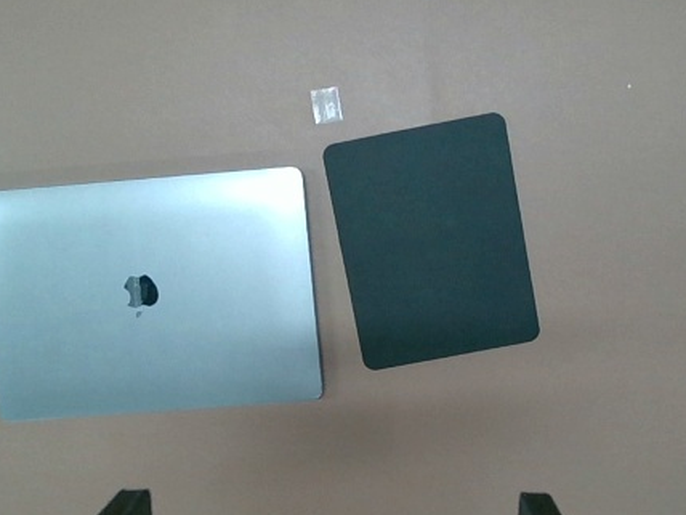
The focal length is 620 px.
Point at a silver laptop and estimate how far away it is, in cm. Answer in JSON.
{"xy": [137, 296], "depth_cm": 55.6}
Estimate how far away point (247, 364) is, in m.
0.562
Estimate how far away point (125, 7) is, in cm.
53.9
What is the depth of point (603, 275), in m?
0.559
